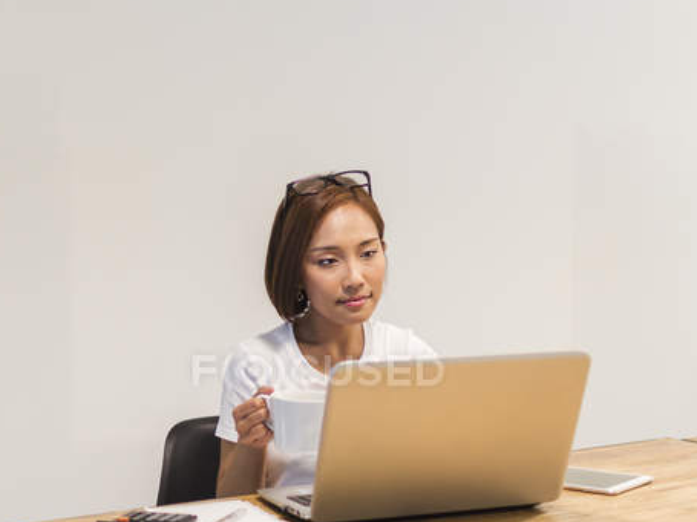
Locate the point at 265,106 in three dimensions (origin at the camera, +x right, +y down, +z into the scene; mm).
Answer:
(-258, -481, 3009)

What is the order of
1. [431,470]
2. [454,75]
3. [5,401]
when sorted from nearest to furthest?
[431,470] → [5,401] → [454,75]

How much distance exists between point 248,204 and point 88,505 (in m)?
1.02

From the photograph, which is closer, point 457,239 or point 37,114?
point 37,114

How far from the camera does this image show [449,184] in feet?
11.2

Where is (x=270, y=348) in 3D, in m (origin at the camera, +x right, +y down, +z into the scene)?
(-0.17, 0.18, 2.04)

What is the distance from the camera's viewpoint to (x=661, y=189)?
12.9 ft

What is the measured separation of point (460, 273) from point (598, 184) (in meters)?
0.75

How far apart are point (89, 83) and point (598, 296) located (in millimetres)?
2106

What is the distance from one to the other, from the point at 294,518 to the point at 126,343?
4.96ft

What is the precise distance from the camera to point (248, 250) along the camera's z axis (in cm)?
300

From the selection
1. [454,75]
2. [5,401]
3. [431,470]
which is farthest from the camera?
[454,75]

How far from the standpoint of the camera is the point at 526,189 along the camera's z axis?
3589 millimetres

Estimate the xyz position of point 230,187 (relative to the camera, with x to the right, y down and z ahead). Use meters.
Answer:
(-0.36, -0.23, 2.96)

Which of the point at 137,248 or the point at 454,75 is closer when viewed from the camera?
the point at 137,248

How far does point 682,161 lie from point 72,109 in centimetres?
251

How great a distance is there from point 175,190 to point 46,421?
0.76m

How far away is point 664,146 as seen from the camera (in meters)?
3.95

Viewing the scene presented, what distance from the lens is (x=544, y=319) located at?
3.65m

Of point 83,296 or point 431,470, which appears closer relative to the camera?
point 431,470

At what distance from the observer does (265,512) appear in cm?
145

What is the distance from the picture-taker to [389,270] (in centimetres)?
327

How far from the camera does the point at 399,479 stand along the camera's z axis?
1335 millimetres
